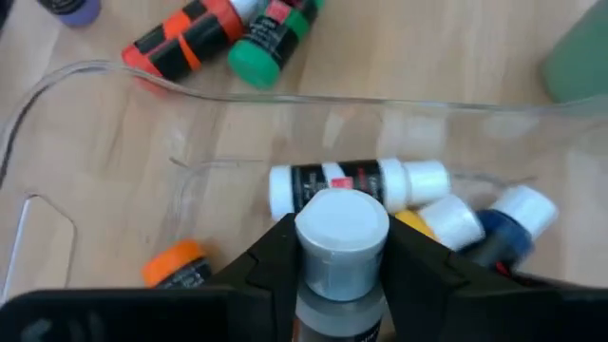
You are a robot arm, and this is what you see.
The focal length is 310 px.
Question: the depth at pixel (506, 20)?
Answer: 0.215 m.

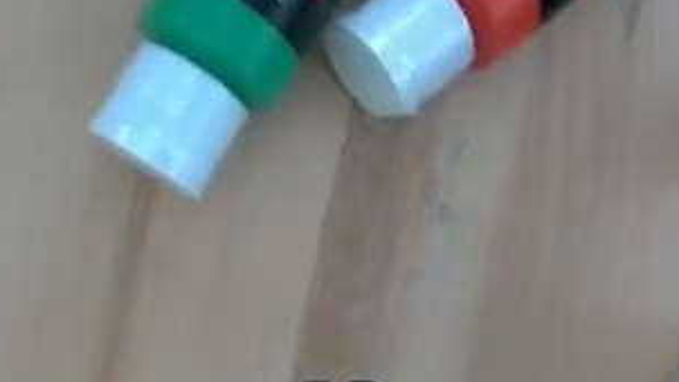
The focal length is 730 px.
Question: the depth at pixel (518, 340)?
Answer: 0.202 m.

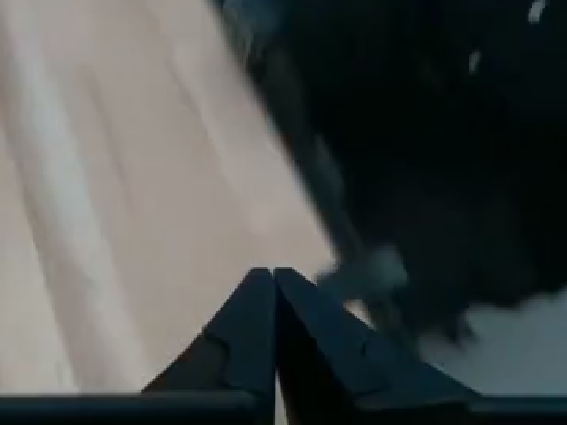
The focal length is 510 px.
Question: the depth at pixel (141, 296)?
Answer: 0.327 m.

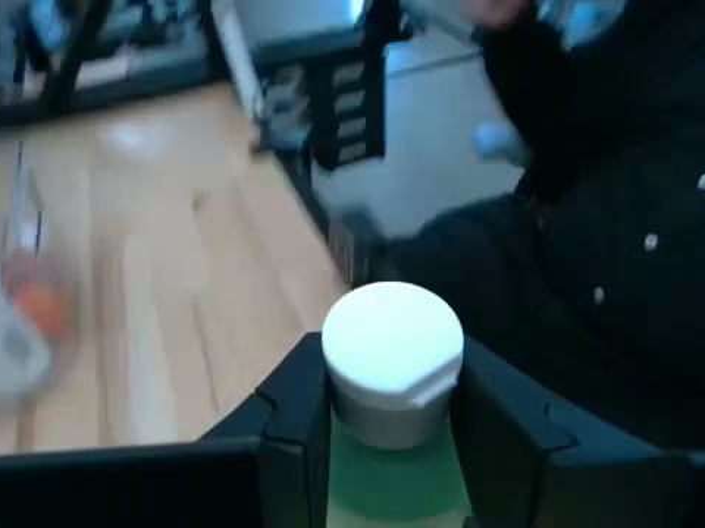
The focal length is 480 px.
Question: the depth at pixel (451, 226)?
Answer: 0.715 m.

